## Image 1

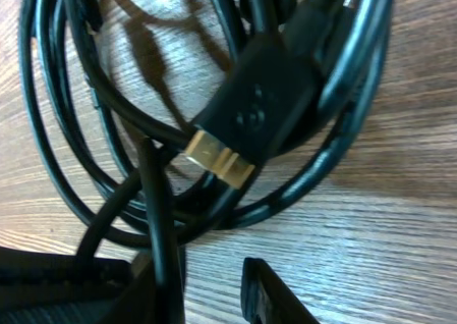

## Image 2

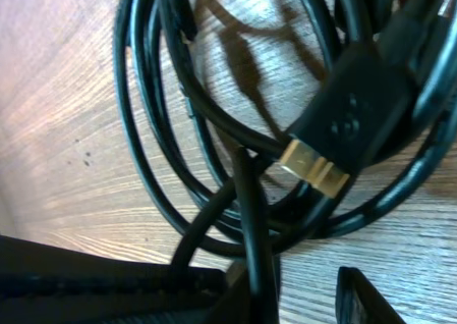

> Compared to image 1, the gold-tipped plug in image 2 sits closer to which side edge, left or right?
right
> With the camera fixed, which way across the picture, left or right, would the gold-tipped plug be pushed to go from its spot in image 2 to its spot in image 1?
left
